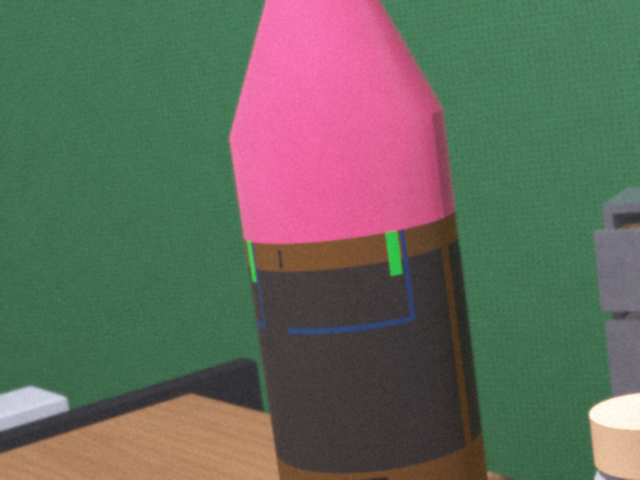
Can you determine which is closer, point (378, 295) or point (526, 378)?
point (378, 295)

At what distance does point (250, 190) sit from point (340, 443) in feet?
0.298

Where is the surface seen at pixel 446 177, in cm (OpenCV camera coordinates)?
(4.4, -2.2, 42.7)

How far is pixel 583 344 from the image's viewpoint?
2.748m

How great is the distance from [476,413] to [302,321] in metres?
0.075

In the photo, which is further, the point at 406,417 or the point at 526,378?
the point at 526,378

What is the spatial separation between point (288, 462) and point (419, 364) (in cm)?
6.1

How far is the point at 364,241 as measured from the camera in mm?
407

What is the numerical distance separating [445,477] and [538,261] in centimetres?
237.5

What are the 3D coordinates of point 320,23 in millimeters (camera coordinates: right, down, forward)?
(0, -72, 410)

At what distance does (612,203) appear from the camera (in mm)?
2206

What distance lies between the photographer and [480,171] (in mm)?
2778

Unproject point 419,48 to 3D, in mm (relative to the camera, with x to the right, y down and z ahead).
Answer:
(224, -430, 2787)

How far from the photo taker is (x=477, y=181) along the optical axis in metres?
2.786

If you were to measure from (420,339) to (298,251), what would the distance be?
5.1 cm

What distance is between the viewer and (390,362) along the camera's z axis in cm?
41.3

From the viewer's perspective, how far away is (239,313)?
3.141m

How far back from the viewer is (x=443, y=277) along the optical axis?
42.2 centimetres

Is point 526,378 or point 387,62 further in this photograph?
point 526,378

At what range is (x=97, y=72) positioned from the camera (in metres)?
3.194

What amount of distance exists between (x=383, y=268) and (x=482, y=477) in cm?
9.0
